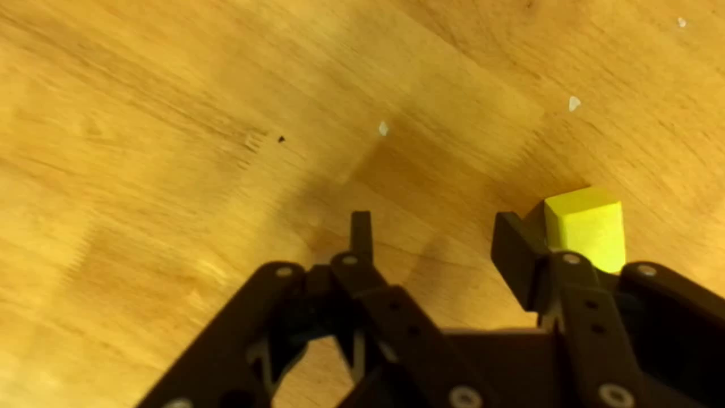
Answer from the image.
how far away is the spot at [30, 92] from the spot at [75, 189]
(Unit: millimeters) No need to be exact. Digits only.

47

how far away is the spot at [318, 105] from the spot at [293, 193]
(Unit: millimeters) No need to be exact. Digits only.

44

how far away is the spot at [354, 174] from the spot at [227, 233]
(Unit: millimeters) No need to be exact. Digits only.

71

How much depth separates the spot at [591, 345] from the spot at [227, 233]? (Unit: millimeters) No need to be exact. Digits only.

127

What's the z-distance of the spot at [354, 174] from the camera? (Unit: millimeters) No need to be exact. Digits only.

204

